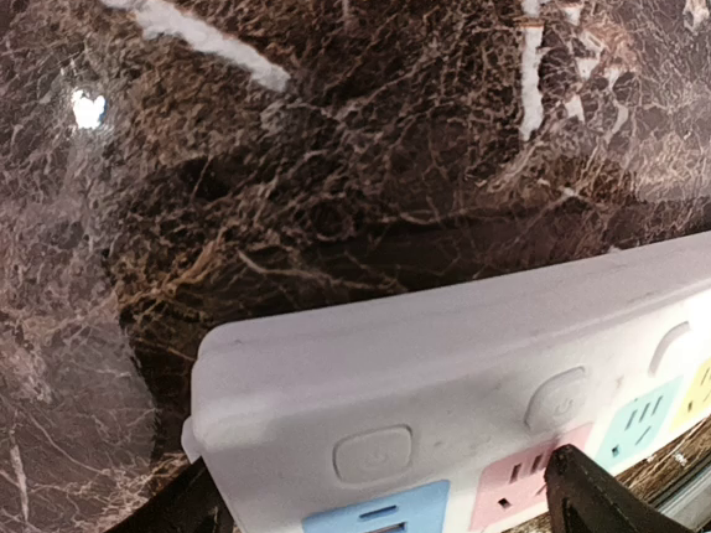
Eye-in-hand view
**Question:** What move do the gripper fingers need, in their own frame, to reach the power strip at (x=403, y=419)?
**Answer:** Move the gripper 0.1 centimetres right, 3.1 centimetres up and 1.0 centimetres back.

